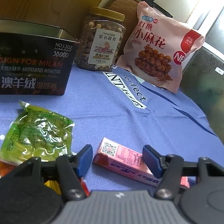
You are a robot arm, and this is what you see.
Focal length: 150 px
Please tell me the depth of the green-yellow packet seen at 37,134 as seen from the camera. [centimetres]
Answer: 12.5 cm
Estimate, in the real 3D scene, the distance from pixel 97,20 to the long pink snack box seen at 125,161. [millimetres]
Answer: 298 mm
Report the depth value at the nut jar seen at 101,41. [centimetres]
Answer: 31.5 cm
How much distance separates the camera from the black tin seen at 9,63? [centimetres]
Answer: 14.4 cm
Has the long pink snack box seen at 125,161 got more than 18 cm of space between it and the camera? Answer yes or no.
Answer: no
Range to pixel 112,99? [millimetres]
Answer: 264 mm
